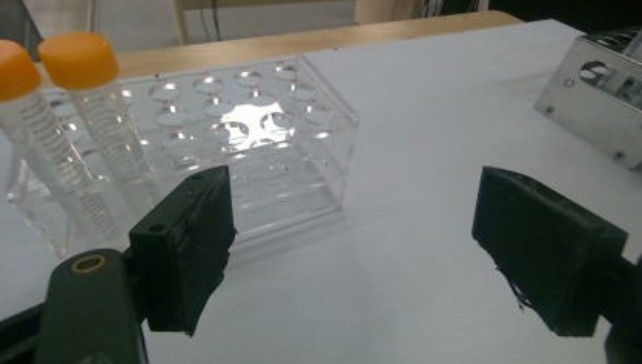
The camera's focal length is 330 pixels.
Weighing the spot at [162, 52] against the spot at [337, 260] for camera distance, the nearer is the spot at [337, 260].
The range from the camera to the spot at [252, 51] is 16 inches.
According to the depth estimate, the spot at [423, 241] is 8 inches from the camera.
